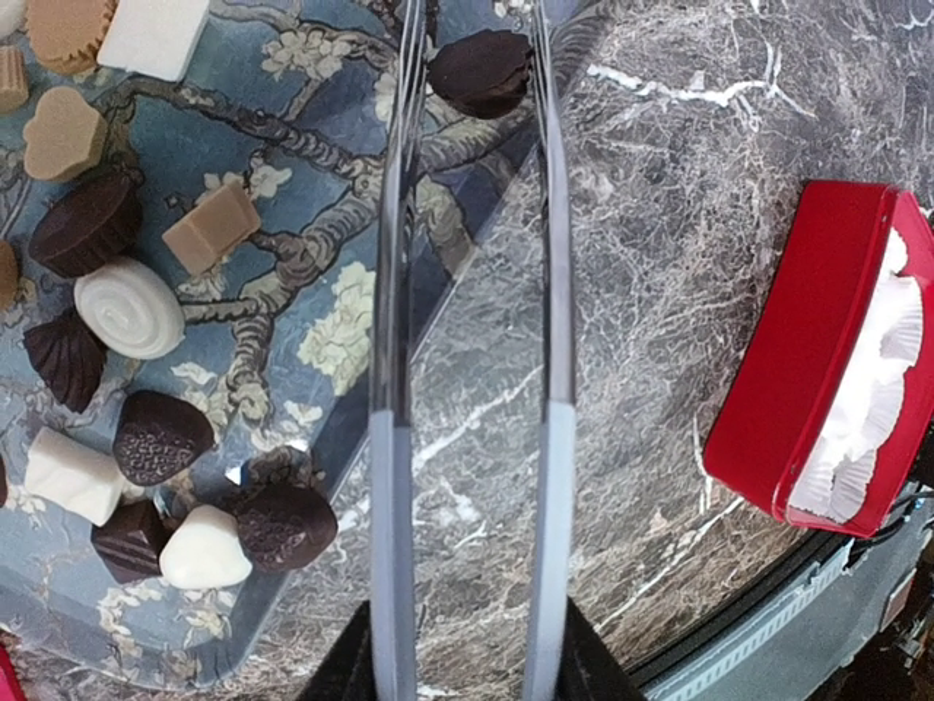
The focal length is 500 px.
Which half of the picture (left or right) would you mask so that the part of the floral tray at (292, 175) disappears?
Left

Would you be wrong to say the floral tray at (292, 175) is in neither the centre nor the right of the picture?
No

